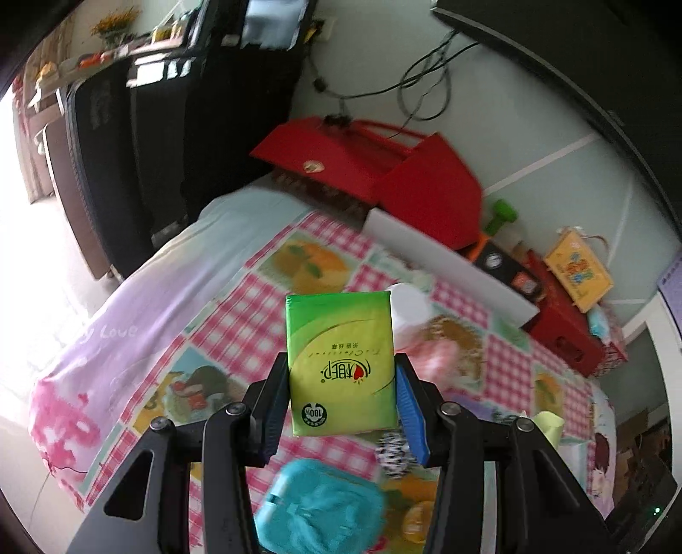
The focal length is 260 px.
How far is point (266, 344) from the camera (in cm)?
27.8
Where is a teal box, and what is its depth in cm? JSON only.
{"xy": [320, 507], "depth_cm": 12.7}
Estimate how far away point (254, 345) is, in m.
0.272
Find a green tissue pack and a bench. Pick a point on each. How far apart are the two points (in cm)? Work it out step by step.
Green tissue pack: at (341, 362), depth ≈ 10.2 cm
Bench: at (239, 324), depth ≈ 28.0 cm
Gap across the image ≈ 11.5 cm
Depth gap = 28.0 - 10.2 = 17.8 cm
Total distance = sqrt(gap across the image^2 + depth gap^2) = sqrt(11.5^2 + 17.8^2) = 21.2 cm
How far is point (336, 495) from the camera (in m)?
0.136
